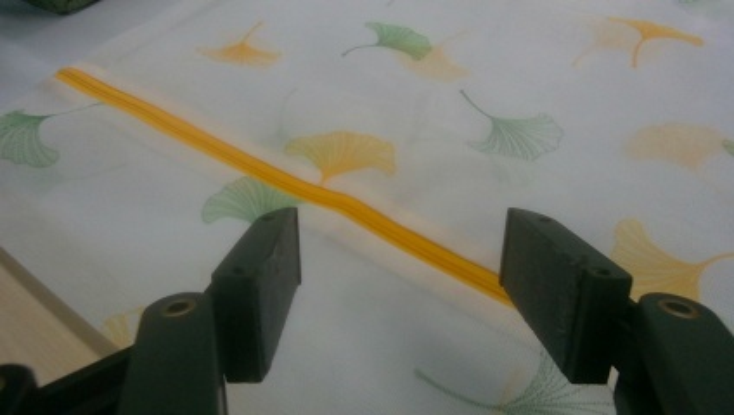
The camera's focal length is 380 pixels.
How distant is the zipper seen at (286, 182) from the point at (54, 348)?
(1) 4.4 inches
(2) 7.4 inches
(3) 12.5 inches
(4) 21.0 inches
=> 1
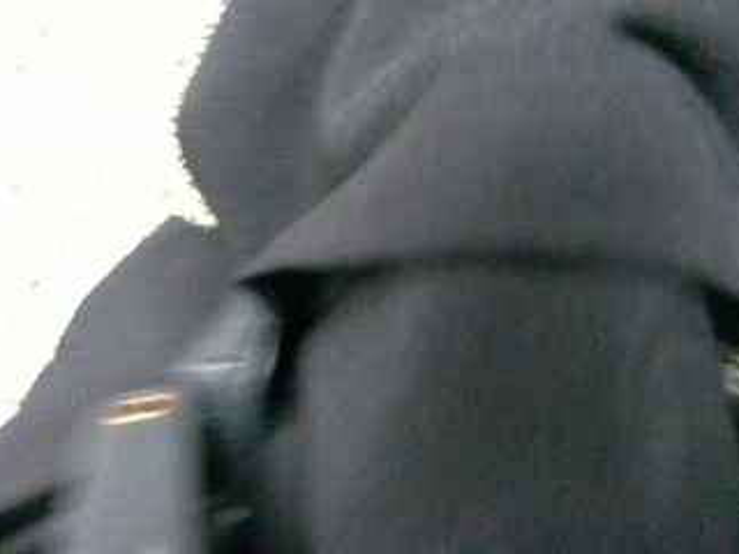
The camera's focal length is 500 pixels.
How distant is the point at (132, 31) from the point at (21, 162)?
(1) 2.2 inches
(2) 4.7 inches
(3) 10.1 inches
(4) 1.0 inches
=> 1
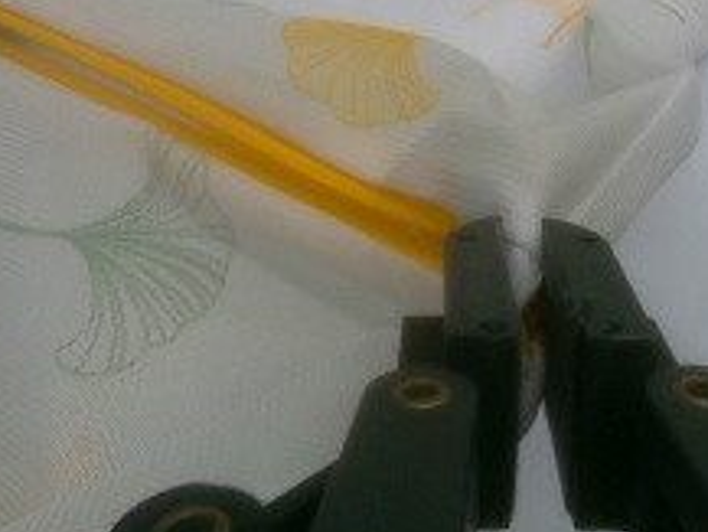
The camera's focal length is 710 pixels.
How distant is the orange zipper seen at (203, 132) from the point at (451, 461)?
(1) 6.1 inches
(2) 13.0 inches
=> 1
